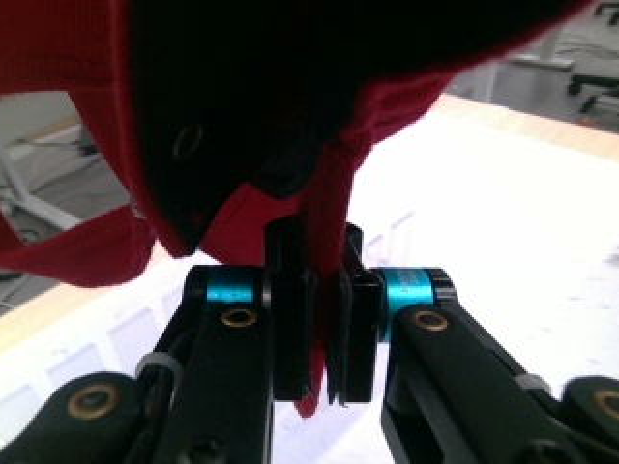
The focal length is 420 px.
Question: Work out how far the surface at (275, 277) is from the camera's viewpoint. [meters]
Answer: 0.082m.

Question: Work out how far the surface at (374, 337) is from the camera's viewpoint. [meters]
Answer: 0.084m.

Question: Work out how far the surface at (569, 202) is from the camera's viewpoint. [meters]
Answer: 0.435m.

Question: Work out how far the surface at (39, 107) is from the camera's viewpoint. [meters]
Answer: 1.572m.

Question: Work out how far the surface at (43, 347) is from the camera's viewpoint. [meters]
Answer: 0.323m.

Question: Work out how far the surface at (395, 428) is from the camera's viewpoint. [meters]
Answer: 0.075m.

